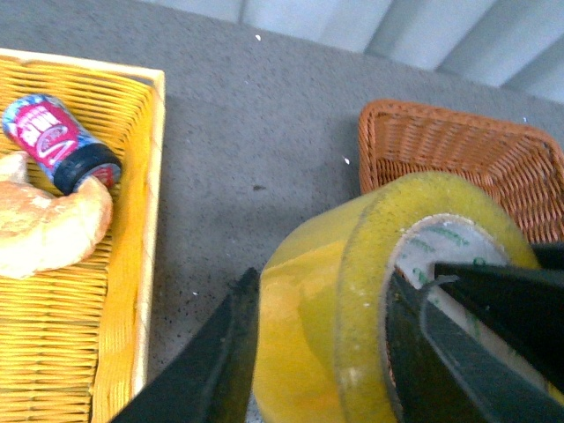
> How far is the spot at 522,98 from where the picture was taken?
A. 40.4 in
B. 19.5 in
B
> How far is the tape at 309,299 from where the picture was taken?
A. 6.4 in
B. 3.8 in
B
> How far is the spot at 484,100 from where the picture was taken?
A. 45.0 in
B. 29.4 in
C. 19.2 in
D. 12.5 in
C
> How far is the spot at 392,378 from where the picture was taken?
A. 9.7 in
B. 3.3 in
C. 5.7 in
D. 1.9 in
B
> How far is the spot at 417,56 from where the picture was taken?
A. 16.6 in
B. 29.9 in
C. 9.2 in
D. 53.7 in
A
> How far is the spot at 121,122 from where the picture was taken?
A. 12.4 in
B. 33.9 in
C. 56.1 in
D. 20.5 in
A
